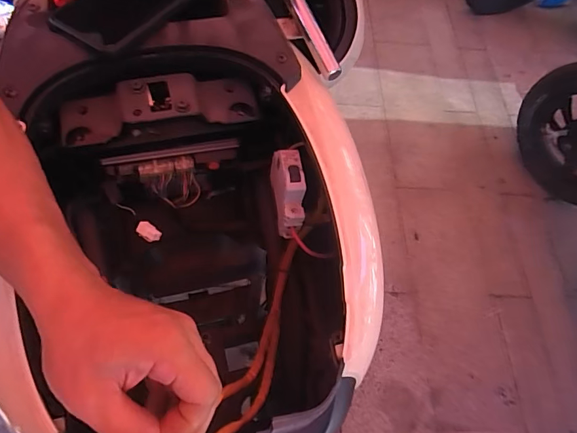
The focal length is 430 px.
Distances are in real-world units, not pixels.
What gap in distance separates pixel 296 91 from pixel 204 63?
9.0 cm

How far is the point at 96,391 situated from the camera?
9.16 inches

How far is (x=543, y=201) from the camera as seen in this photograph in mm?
1178

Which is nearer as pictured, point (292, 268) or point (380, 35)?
point (292, 268)

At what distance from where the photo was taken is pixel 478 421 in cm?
88.7

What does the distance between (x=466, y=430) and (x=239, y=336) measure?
0.54 m

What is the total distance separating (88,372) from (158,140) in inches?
9.91

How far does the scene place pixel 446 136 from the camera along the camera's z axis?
1.26m

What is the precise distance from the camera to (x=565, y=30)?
1431 mm

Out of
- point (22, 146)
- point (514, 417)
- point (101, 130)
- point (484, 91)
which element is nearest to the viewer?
point (22, 146)

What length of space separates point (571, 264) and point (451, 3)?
3.243 ft

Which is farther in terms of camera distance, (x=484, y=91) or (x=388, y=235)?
(x=484, y=91)

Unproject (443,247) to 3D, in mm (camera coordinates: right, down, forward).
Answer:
(383, 77, 1076)

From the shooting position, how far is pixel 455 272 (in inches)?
41.40

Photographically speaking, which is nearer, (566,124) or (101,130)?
(101,130)

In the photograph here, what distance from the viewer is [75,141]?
0.37 metres

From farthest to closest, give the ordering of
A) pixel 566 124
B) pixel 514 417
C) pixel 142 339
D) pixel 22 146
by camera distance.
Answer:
pixel 566 124
pixel 514 417
pixel 22 146
pixel 142 339

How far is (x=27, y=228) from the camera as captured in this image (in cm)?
25.2

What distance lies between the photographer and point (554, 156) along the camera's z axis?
44.41 inches

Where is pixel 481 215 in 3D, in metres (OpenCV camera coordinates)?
(0.498, -0.002, 1.129)

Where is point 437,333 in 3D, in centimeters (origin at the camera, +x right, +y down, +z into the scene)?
(33.4, 26.3, 97.2)

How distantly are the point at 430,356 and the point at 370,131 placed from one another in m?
0.63

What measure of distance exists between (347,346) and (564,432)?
83.2cm
